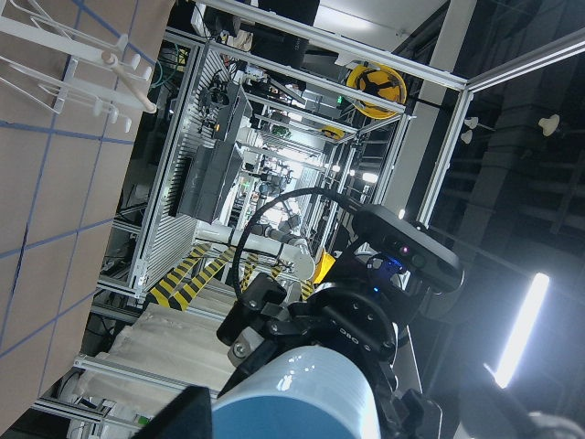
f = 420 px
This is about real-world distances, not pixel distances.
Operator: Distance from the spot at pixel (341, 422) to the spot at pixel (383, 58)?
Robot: 127.5cm
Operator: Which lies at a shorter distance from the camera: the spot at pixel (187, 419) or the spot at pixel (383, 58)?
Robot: The spot at pixel (187, 419)
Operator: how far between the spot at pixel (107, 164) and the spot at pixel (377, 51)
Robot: 82.8cm
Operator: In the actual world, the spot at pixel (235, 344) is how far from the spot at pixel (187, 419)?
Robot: 10.3cm
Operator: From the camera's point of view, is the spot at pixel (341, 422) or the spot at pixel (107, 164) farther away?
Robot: The spot at pixel (107, 164)
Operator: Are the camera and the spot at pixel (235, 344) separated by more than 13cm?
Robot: Yes
